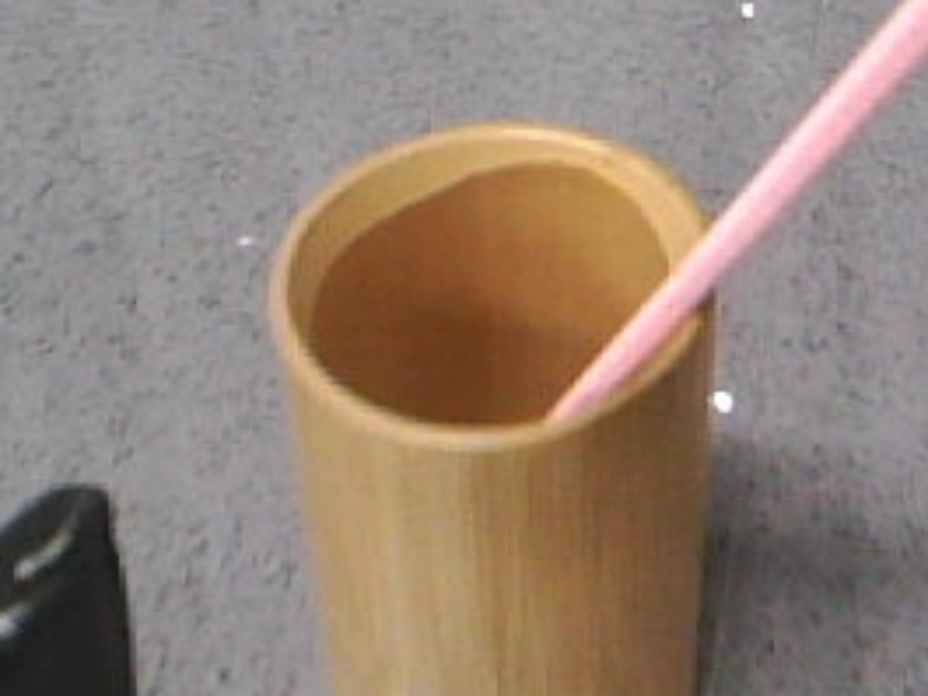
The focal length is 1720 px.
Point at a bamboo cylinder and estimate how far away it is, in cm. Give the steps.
Position in the image: (509, 557)
Endpoints: (302, 491), (705, 491)
Size in pixels = 705 - 302 = 403 px
Real size: about 7.2 cm
Distance from the camera = focal length * real size / size in pixels = 1720 * 7.2 / 403 = 30.7 cm
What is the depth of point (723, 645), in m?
0.40
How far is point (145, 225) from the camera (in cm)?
50.8
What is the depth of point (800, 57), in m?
0.58
